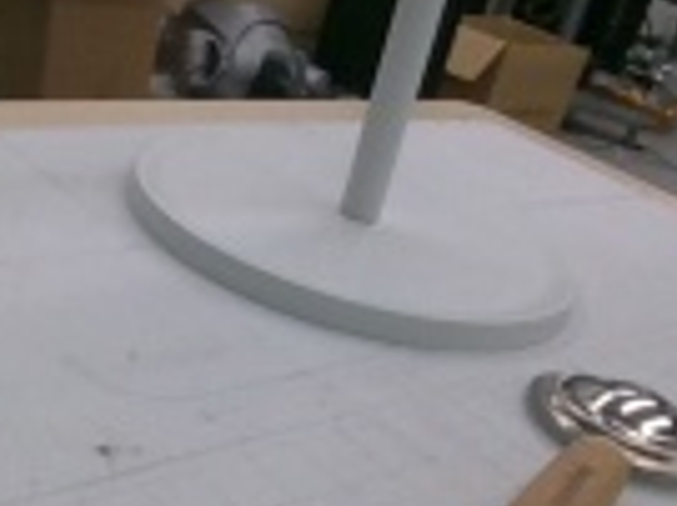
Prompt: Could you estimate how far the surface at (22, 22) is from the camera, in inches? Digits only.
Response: 90.8

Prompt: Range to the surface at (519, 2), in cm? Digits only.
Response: 379.7

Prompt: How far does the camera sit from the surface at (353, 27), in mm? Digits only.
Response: 3299

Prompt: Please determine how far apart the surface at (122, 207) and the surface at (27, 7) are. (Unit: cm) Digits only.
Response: 196.6

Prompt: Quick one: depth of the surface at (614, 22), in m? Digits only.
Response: 3.846

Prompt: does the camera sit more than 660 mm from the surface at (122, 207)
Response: nope

